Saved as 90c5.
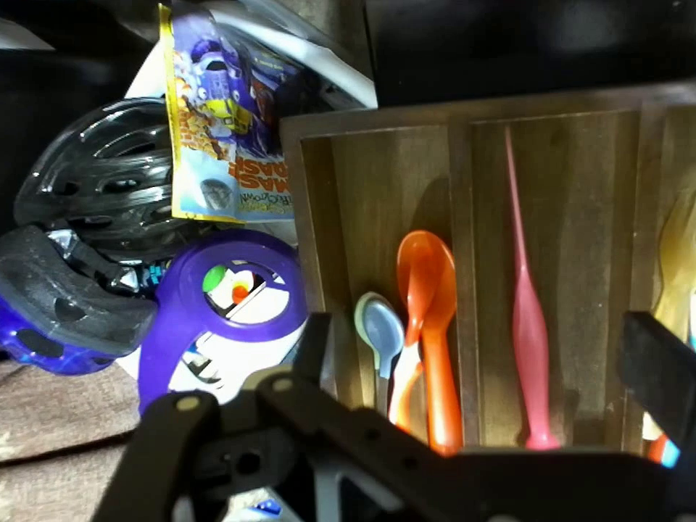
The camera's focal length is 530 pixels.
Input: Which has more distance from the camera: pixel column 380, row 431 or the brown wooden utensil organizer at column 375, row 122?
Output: the brown wooden utensil organizer at column 375, row 122
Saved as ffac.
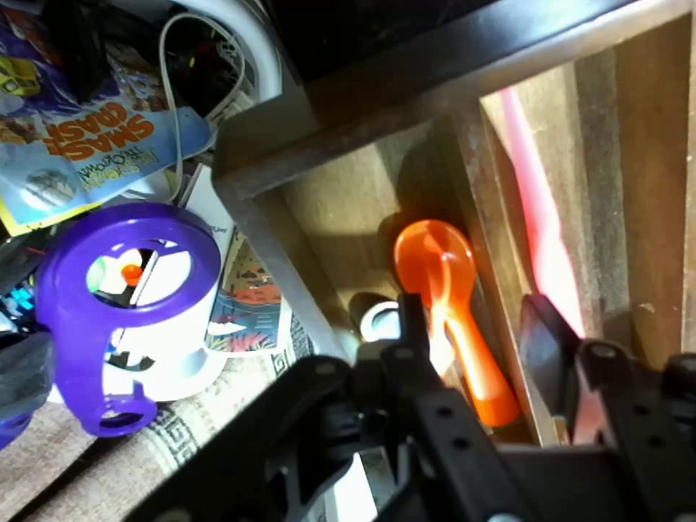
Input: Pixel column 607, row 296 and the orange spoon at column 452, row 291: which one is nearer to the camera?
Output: the orange spoon at column 452, row 291
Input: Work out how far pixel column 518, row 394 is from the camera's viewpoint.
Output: approximately 27.0 cm
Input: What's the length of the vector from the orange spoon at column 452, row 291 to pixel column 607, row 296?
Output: approximately 9.4 cm
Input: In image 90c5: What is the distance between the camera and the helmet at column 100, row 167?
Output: approximately 65.6 cm
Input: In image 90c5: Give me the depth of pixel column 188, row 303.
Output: approximately 76.0 cm
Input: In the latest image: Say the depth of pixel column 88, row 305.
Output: approximately 65.2 cm
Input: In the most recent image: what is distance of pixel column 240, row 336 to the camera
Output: approximately 79.0 cm
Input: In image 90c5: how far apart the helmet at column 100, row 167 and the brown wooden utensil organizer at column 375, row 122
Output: approximately 53.8 cm
